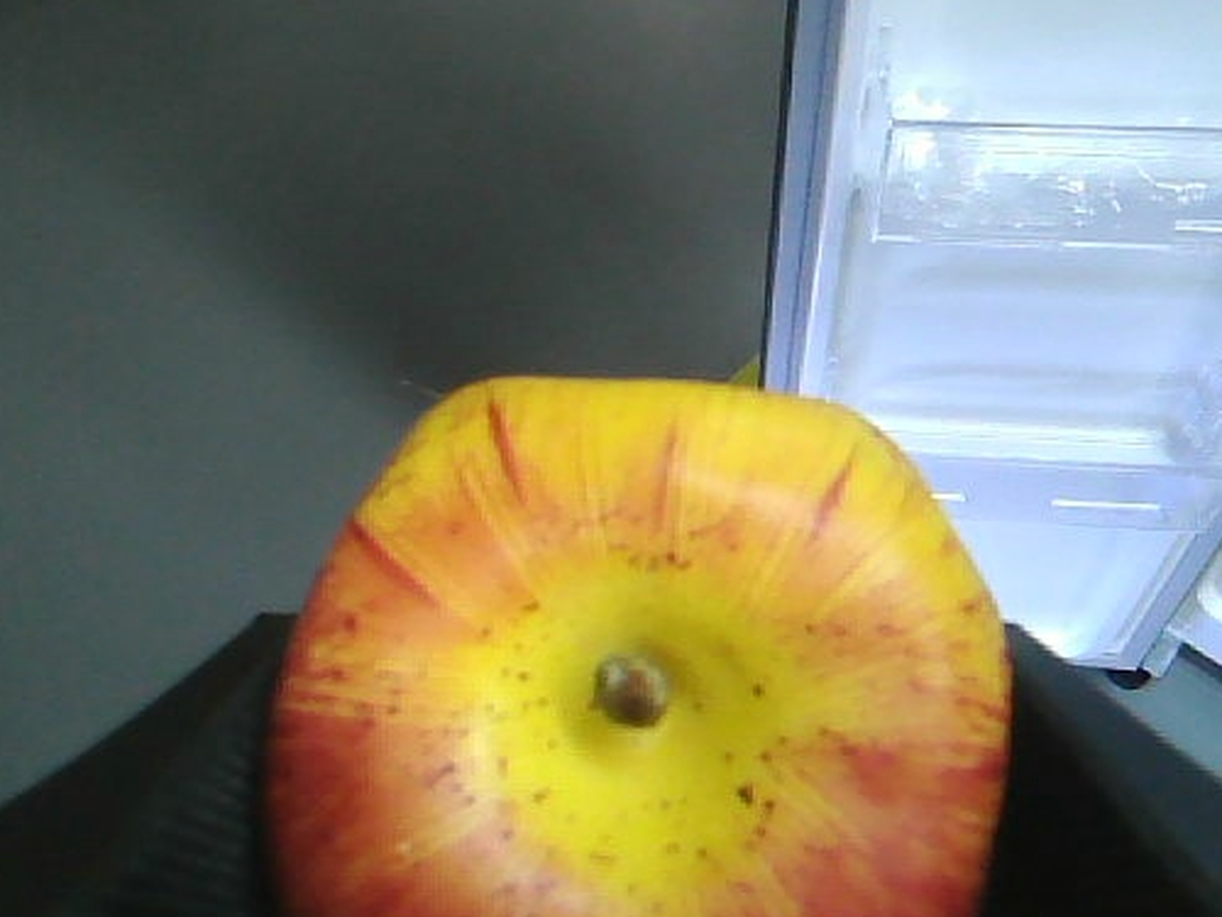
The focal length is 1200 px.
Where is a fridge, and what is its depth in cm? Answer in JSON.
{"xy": [1101, 211], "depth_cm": 64.2}
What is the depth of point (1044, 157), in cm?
61.6
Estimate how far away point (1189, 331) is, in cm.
80.9
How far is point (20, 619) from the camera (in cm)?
131.9
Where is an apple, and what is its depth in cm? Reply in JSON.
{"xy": [643, 698], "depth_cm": 10.1}
